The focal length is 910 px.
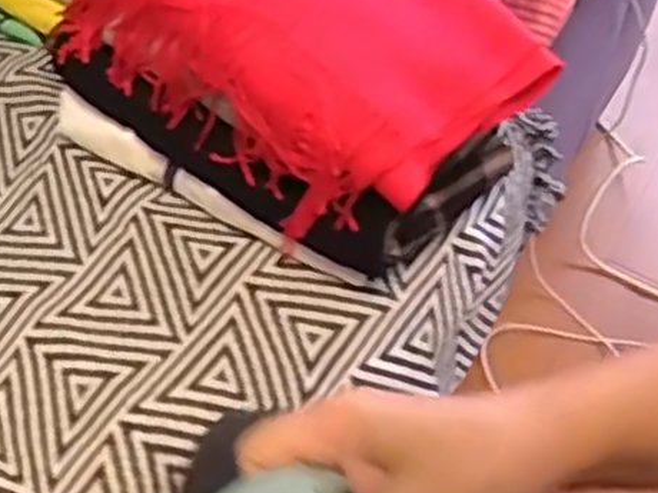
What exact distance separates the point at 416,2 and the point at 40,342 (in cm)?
37.9

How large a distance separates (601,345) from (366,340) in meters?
0.615

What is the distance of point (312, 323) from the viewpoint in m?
0.720

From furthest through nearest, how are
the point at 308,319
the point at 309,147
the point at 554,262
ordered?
1. the point at 554,262
2. the point at 308,319
3. the point at 309,147

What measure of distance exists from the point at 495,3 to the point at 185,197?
0.296 m

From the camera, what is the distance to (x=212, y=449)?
65.1cm

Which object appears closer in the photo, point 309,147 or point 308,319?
point 309,147

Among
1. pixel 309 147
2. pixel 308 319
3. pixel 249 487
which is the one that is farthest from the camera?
pixel 308 319

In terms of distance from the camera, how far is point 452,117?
68.2cm

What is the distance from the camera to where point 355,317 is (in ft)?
2.413

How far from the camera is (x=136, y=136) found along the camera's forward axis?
749 millimetres

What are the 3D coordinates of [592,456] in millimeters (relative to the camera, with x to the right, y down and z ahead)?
(106, 84, 389)

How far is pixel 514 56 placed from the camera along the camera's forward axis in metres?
0.685

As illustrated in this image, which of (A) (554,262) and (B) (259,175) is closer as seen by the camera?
(B) (259,175)

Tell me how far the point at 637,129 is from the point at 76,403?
1056mm

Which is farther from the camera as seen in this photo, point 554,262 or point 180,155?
point 554,262

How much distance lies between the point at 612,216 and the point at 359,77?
32.50 inches

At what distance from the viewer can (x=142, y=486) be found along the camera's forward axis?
0.622 metres

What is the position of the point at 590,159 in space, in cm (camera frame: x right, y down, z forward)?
(38.0, -12.9, 136.2)

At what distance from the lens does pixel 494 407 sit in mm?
389

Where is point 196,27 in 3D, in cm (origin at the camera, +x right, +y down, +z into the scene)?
(-9.5, -15.7, 63.9)

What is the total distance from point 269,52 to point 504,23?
0.603 feet

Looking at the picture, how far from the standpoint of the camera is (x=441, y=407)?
0.391m
